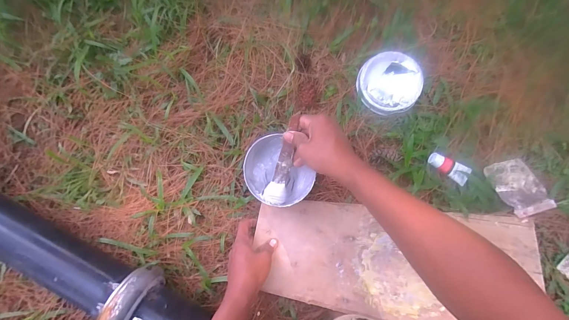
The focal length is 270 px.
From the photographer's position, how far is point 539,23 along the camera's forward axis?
1.806 ft

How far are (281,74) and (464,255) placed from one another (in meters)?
0.450

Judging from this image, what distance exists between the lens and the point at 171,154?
58.6 centimetres

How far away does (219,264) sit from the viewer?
55.1 centimetres

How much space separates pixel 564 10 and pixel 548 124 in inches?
9.91

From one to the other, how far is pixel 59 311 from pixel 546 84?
105.8 cm

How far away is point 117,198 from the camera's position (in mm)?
563

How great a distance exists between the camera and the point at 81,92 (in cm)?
60.1

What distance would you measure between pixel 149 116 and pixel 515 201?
2.407 feet

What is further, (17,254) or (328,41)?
(328,41)

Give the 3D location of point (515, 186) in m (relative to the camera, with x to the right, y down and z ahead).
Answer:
(0.426, 0.048, 0.498)

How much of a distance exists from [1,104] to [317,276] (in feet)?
2.595

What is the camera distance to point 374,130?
548 mm

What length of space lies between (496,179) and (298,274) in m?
0.411

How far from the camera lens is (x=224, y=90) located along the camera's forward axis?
58.2cm

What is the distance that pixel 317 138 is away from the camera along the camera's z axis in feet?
1.271

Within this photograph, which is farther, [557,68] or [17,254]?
[557,68]

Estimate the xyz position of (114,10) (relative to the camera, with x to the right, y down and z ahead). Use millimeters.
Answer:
(-398, -350, 632)

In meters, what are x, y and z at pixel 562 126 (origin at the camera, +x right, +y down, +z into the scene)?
(0.529, -0.065, 0.513)

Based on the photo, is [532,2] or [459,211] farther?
[532,2]

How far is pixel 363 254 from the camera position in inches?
19.18
